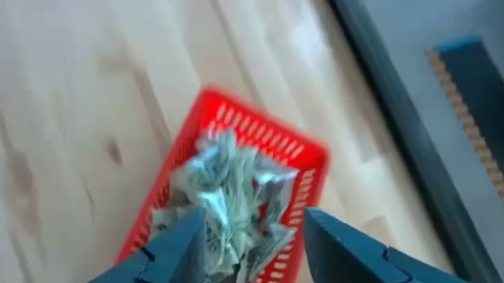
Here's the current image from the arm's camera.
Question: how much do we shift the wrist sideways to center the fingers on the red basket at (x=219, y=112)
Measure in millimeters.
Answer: 21 mm to the left, approximately.

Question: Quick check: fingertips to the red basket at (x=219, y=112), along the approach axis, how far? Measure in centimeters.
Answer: Close to 15.4 cm.

